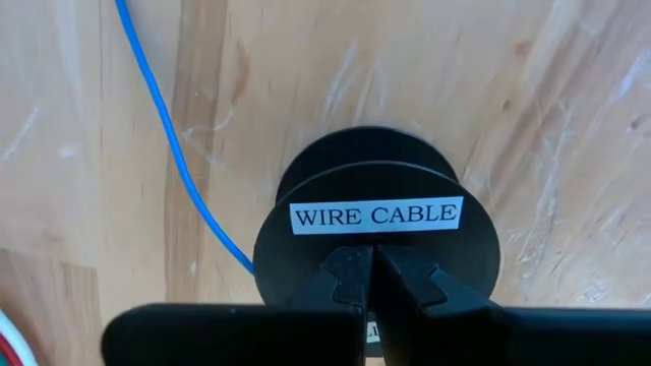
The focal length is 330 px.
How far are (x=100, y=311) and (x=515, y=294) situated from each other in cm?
17.2

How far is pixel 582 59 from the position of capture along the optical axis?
0.095m

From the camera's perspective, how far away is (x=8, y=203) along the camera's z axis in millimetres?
120

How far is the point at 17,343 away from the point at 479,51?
221mm

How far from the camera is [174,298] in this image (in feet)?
0.444

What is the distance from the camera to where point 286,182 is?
111 mm

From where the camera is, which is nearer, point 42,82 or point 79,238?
point 42,82

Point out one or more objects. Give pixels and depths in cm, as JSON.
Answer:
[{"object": "black spool", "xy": [376, 239], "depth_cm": 9.2}]

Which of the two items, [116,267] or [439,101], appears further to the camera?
[116,267]

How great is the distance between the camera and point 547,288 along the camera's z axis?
0.127 meters

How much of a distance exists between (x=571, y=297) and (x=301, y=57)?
13.6 cm

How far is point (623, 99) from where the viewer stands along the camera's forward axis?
0.099 m

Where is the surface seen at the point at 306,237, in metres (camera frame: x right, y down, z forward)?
(-0.006, 0.015, 0.097)

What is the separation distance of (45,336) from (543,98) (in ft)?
0.719

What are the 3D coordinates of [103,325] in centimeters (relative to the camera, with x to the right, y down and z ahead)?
(-9.9, 6.1, 14.3)

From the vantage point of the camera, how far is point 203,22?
94 mm

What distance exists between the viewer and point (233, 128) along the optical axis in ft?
0.349
